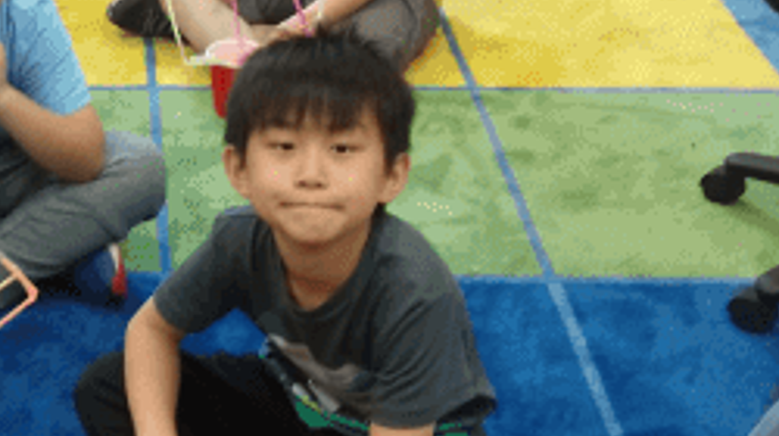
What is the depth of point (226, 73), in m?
2.811
